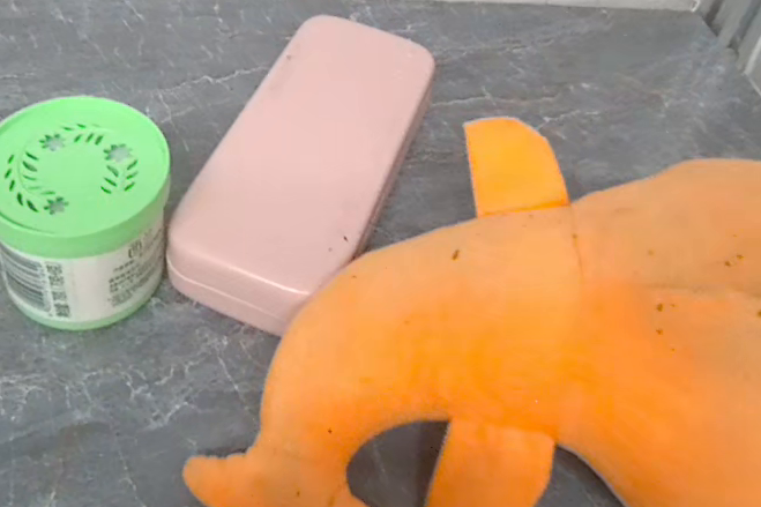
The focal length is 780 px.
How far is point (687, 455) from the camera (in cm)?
21.2
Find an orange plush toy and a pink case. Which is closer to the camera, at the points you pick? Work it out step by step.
Orange plush toy: at (707, 329), depth ≈ 21.1 cm
Pink case: at (284, 199), depth ≈ 29.6 cm
Depths: 21.1 < 29.6
Closer to the camera: orange plush toy
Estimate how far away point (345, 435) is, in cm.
23.8
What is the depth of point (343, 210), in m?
0.295
